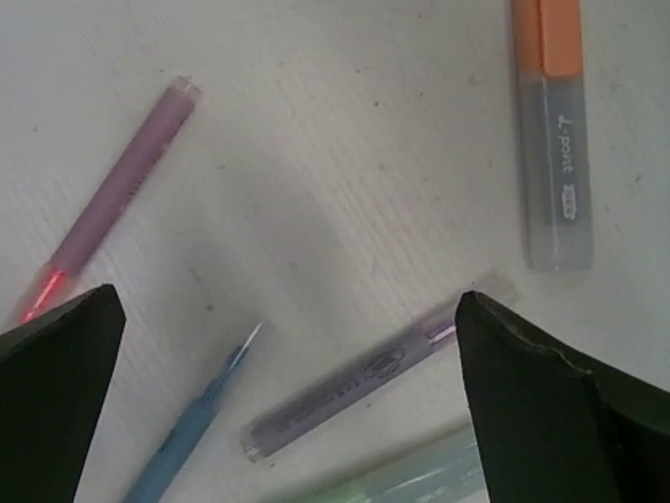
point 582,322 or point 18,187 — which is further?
point 582,322

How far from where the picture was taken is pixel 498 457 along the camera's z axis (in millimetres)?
120

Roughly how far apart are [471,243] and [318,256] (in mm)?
60

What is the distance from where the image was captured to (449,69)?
237 mm

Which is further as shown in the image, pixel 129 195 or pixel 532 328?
pixel 129 195

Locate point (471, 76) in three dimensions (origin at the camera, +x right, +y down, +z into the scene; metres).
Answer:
(0.052, -0.067, 0.238)

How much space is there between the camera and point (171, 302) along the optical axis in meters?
0.234

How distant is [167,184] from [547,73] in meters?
0.143

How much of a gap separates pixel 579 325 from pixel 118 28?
0.210 meters

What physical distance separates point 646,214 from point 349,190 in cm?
12.1

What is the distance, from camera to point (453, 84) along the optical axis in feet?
0.781

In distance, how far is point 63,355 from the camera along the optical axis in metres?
0.115

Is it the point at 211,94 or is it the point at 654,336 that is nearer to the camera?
the point at 211,94

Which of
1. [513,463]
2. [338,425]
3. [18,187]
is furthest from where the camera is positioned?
[338,425]

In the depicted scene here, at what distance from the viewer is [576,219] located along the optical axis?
23.8 cm

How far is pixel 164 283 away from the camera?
233 millimetres

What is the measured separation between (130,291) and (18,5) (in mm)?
109

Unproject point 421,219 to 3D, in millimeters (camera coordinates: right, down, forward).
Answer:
(33, -12, 243)

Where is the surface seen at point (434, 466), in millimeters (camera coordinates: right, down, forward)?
(38, 83, 246)

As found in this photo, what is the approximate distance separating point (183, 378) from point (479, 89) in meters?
0.157

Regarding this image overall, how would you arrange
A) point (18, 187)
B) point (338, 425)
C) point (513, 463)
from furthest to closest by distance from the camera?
1. point (338, 425)
2. point (18, 187)
3. point (513, 463)

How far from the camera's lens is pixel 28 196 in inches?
8.76

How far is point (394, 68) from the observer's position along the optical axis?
0.234 m
